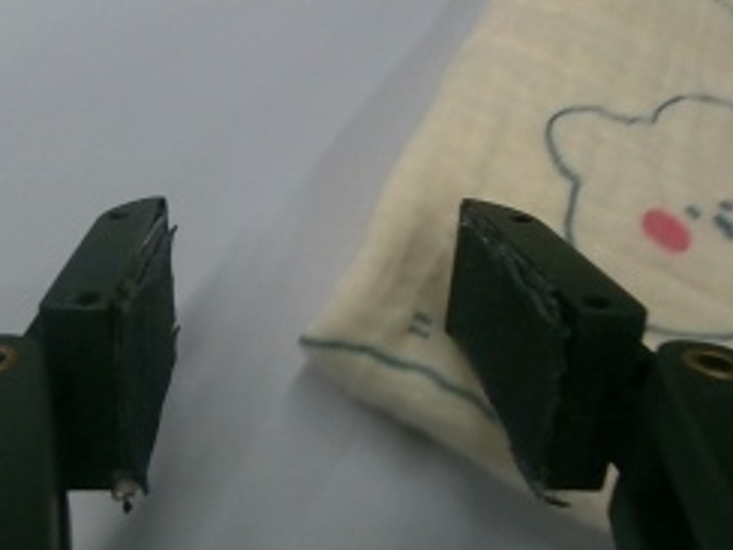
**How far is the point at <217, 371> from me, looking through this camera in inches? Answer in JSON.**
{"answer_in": 4.7}

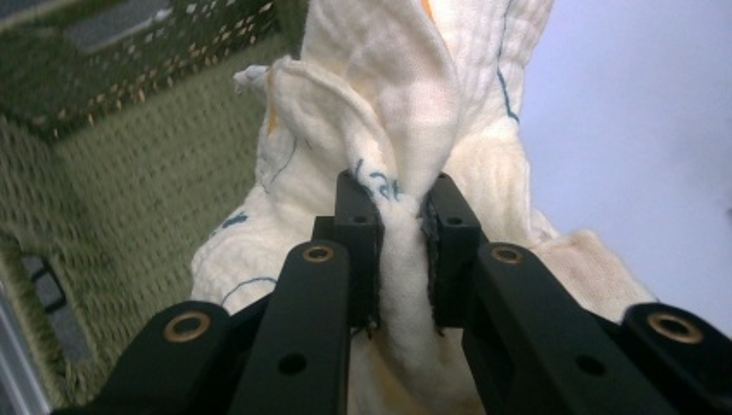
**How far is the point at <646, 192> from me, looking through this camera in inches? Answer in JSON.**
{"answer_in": 14.7}

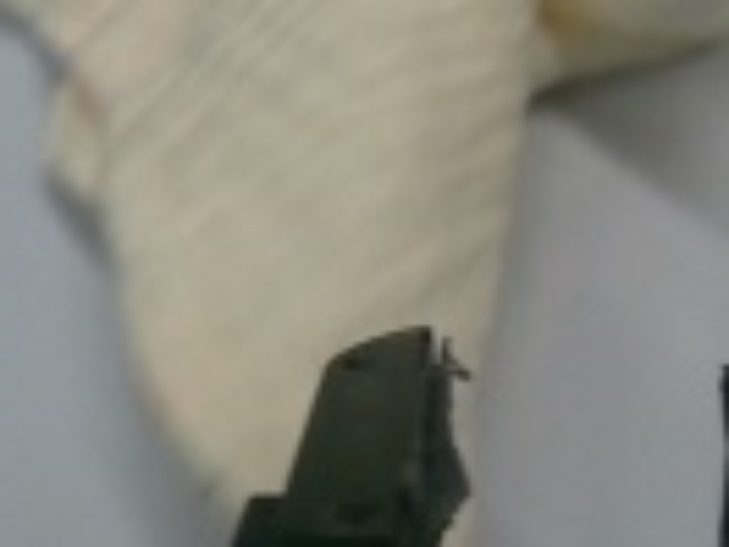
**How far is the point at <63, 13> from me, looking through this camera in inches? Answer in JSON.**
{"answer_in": 9.2}

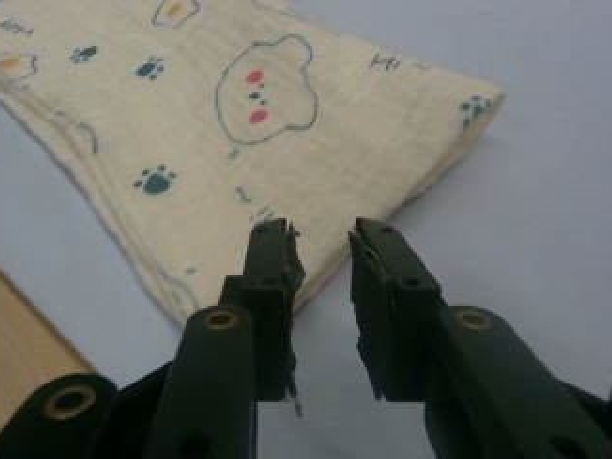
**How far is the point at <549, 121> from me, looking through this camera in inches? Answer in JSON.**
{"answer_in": 7.1}

